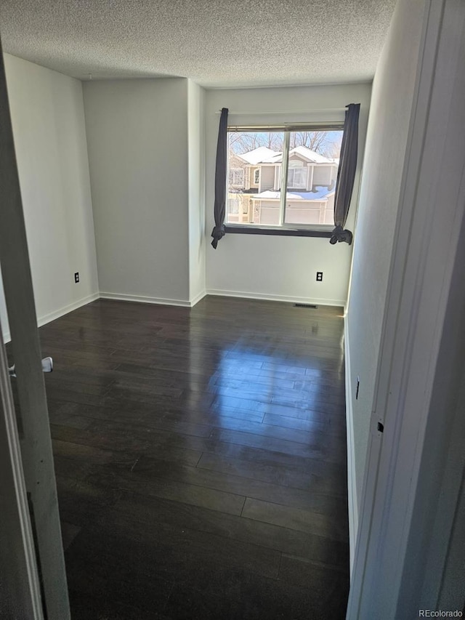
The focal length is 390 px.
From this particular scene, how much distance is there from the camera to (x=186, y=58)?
135 inches

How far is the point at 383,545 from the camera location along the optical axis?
3.34 ft

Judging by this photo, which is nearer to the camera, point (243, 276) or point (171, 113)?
point (171, 113)

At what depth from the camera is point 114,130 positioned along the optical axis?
4.47 metres

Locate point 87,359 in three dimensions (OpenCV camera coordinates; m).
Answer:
(-1.22, 0.42, 3.30)

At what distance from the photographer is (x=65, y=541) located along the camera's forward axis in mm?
1605

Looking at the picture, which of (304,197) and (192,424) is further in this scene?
(304,197)

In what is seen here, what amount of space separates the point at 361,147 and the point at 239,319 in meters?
2.34

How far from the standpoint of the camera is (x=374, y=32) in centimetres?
273

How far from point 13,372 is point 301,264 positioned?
14.5ft

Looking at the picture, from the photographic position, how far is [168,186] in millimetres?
4520

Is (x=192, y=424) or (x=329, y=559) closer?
(x=329, y=559)

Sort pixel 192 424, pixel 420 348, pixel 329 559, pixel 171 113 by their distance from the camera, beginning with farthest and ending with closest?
pixel 171 113
pixel 192 424
pixel 329 559
pixel 420 348

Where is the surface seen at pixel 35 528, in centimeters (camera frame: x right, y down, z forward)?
(-45, 50, 89)

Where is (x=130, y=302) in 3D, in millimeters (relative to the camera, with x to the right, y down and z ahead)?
(-1294, -92, 4957)

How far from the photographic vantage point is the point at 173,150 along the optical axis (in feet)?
14.4

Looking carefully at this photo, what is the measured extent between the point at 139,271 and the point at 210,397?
2630 mm

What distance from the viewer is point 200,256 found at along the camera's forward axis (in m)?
5.05

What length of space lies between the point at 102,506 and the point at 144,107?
404 centimetres

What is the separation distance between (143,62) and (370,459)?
12.7 feet

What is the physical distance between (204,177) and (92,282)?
1930mm

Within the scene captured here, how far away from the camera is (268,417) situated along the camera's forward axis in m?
2.52

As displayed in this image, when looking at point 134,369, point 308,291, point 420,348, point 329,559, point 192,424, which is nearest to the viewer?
point 420,348
